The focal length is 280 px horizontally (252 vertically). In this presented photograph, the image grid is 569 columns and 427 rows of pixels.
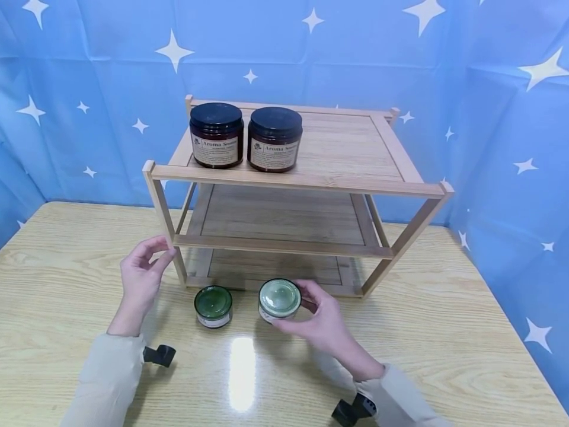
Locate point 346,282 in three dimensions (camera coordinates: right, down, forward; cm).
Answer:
(11.8, 14.8, 55.3)

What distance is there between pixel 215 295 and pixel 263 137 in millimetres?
290

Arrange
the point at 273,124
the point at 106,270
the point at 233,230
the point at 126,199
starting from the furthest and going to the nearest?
the point at 126,199
the point at 106,270
the point at 233,230
the point at 273,124

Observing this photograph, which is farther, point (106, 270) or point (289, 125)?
point (106, 270)

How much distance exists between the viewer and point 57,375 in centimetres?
37.9

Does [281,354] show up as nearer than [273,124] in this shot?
No

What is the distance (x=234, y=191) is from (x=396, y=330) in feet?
1.279

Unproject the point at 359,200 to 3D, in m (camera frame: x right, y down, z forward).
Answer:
(0.134, -0.026, 0.524)

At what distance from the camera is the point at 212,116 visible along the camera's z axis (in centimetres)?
28.6

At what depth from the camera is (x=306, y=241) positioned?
1.445ft

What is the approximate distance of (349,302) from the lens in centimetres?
53.0

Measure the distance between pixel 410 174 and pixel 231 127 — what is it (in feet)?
0.729

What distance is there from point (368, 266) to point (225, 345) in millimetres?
333

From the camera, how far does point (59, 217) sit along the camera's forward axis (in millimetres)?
593

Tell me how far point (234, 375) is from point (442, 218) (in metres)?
0.586

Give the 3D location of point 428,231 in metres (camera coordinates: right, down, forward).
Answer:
(0.339, 0.046, 0.704)

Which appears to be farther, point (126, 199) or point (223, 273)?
point (126, 199)

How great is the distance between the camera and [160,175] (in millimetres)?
299

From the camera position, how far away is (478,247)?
0.623 m

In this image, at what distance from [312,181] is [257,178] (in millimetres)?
62

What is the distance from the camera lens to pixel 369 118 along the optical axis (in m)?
0.461

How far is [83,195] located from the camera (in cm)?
62.9

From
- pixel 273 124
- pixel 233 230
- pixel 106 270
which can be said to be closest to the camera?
pixel 273 124
